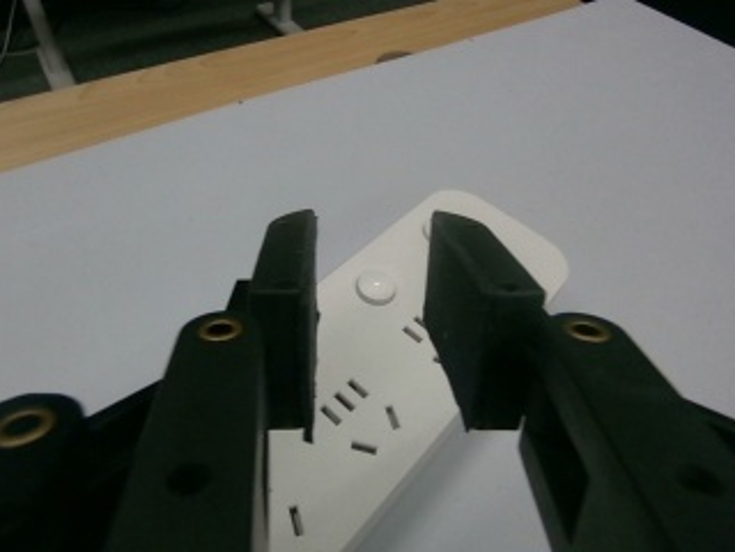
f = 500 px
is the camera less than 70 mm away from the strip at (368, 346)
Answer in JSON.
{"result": false}

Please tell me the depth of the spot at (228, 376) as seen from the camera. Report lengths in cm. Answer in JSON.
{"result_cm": 6.6}

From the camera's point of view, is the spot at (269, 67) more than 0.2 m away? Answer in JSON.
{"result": true}

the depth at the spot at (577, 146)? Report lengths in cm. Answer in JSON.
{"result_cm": 32.3}

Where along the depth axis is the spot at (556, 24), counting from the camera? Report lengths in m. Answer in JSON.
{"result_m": 0.436}

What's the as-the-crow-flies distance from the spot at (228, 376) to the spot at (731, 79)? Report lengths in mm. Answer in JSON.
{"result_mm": 478}

